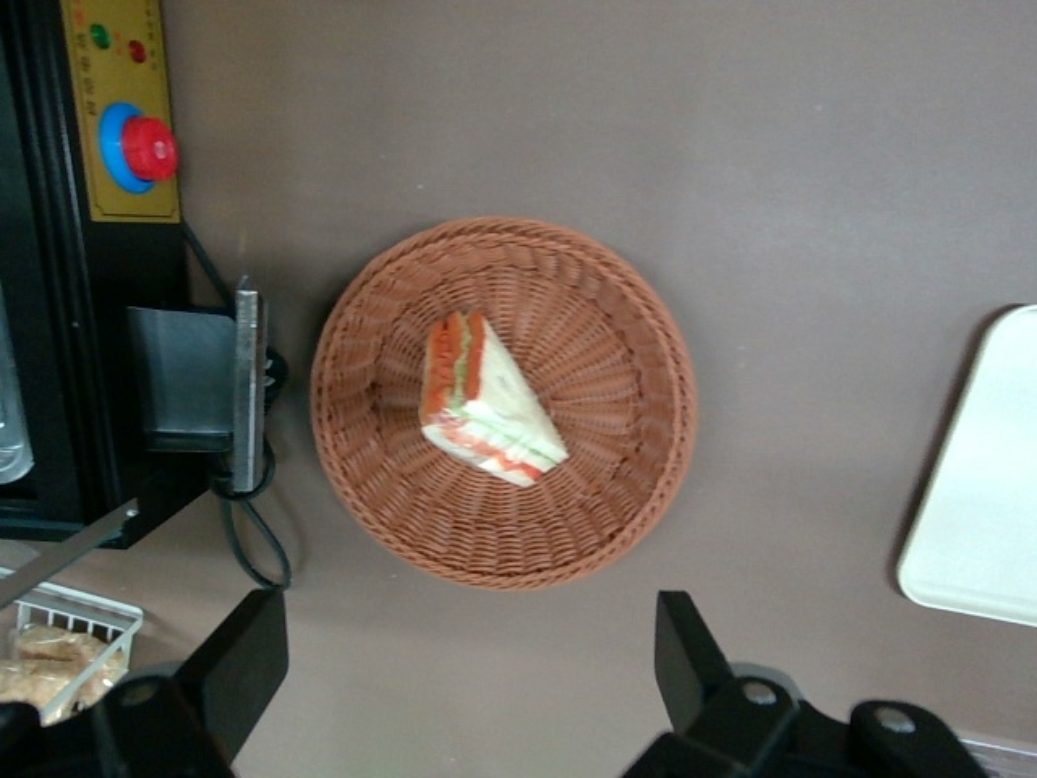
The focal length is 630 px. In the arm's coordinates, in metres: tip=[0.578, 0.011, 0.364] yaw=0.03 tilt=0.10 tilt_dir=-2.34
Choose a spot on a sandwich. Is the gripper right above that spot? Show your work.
Sandwich: pixel (488, 407)
Going straight down, the gripper lands at: (536, 360)
Offset right in the image ≈ -0.025 m
Offset up in the image ≈ -0.010 m
Image right, in the arm's axes = (cos(yaw), sin(yaw)) = (cos(0.03), sin(0.03)) = (1.000, 0.030)
Image up, in the arm's axes = (-sin(yaw), cos(yaw)) = (-0.030, 1.000)
Move = offset right * image right + offset up * image up = -0.025 * (1.000, 0.030) + (-0.010) * (-0.030, 1.000) = (-0.025, -0.011) m
Target = tip + move = (0.578, 0.011) + (-0.025, -0.011) = (0.553, 0.000) m
Length of the move = sqrt((-0.025)^2 + (-0.011)^2) = 0.027 m
Lined up (within 0.02 m)? 0.027 >= 0.02, so no
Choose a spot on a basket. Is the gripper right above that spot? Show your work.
Basket: pixel (650, 485)
Going straight down, the gripper lands at: (536, 360)
Offset right in the image ≈ 0.090 m
Offset up in the image ≈ -0.093 m
Image right, in the arm's axes = (cos(yaw), sin(yaw)) = (cos(0.03), sin(0.03)) = (1.000, 0.030)
Image up, in the arm's axes = (-sin(yaw), cos(yaw)) = (-0.030, 1.000)
Move = offset right * image right + offset up * image up = 0.090 * (1.000, 0.030) + (-0.093) * (-0.030, 1.000) = (0.093, -0.090) m
Target = tip + move = (0.578, 0.011) + (0.093, -0.090) = (0.671, -0.079) m
Length of the move = sqrt(0.093^2 + (-0.090)^2) = 0.129 m
Lined up (within 0.02 m)? 0.129 >= 0.02, so no
